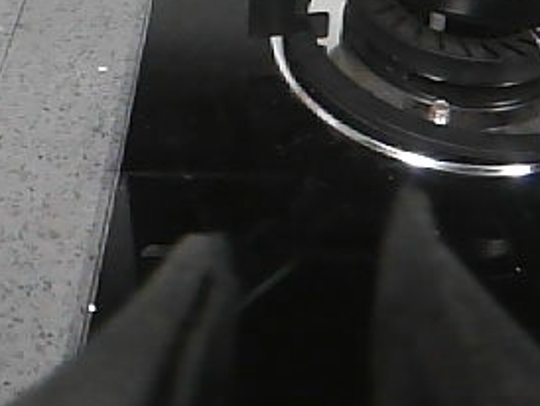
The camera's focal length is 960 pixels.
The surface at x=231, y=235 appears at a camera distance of 369 mm.
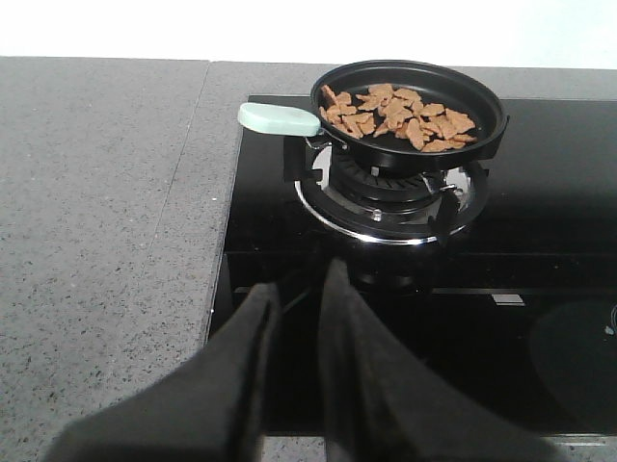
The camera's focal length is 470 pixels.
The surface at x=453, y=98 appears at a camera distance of 449 mm.
